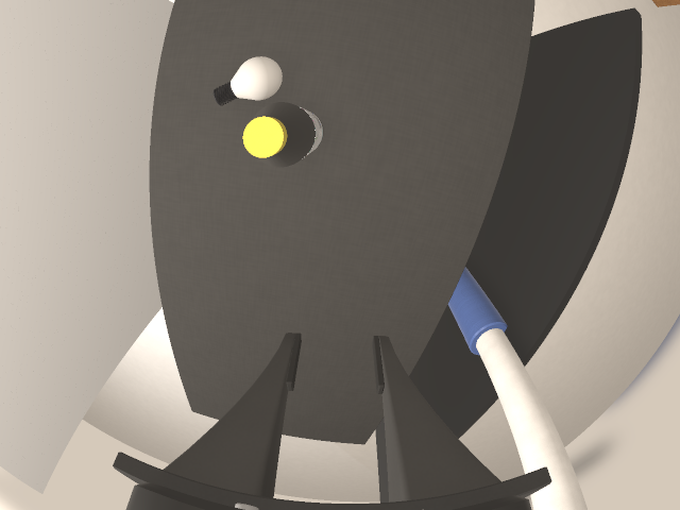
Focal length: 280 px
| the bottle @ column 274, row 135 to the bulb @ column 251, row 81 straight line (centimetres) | 15.0 |
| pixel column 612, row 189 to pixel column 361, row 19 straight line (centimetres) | 41.9 |
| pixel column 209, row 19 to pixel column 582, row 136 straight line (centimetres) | 60.2 |
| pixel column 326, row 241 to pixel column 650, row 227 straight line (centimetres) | 222.5 |
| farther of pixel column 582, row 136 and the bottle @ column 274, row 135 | pixel column 582, row 136 |
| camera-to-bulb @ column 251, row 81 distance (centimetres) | 25.7 |
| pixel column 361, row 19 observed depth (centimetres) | 26.4 |
